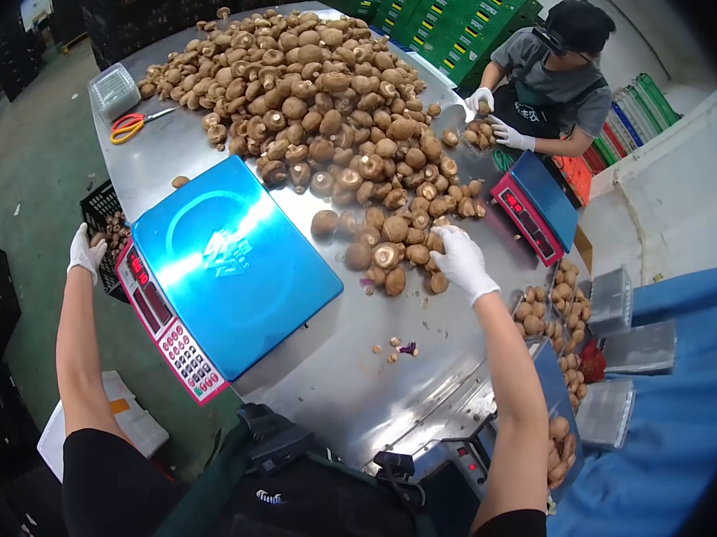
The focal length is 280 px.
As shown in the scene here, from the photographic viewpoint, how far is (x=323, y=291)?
39.2cm

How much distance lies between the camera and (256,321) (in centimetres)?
35.3

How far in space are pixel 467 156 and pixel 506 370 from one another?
679 millimetres

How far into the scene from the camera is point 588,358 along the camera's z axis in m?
0.668

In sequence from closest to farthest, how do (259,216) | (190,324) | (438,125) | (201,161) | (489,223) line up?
(190,324) < (259,216) < (201,161) < (489,223) < (438,125)

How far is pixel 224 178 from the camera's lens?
0.390 meters

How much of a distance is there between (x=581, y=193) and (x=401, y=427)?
1.676 m

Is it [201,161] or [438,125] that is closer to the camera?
[201,161]

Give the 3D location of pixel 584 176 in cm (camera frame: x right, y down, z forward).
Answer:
(148.4, -60.0, 126.7)

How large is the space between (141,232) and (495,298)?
0.545 metres

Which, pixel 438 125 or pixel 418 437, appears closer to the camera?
pixel 418 437

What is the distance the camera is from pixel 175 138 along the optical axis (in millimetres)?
492

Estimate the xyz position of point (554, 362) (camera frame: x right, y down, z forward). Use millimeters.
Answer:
(409, 194, 439)

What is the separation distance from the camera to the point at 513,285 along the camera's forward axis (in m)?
0.689

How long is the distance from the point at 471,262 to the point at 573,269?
612mm

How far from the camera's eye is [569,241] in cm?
63.1

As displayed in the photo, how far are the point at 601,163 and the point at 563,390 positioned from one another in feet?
7.783

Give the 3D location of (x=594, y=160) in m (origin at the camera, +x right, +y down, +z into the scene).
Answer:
(1.998, -0.906, 1.533)

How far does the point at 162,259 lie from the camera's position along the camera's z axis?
1.079 feet

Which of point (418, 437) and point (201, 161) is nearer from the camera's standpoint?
point (418, 437)

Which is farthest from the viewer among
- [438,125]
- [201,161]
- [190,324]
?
[438,125]

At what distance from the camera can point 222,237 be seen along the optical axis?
1.195 ft

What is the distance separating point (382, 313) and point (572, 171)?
5.215 feet
